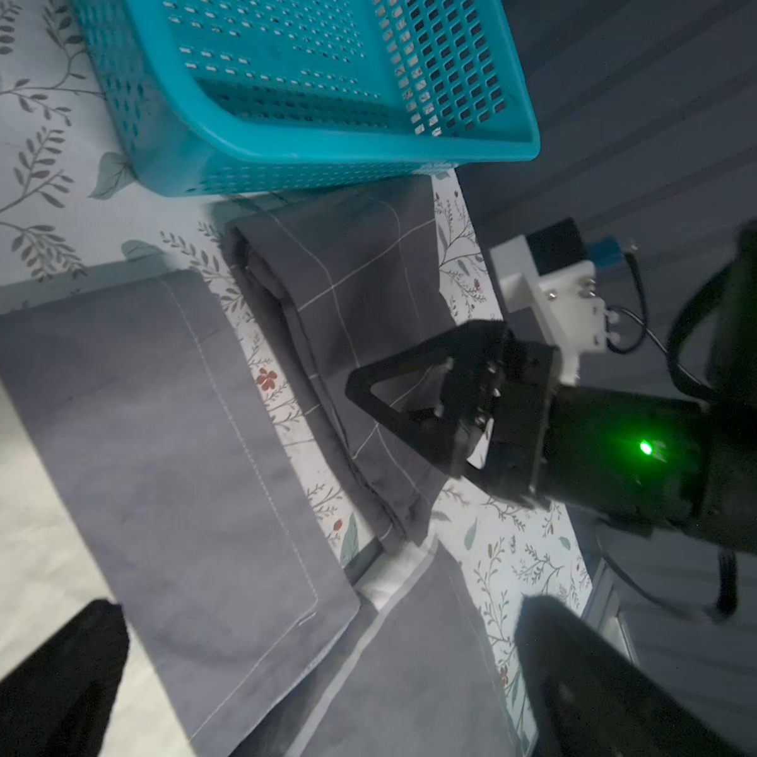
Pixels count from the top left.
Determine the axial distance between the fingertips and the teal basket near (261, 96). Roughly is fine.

29 cm

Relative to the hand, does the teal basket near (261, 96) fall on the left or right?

left

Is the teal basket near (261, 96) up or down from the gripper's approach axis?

up

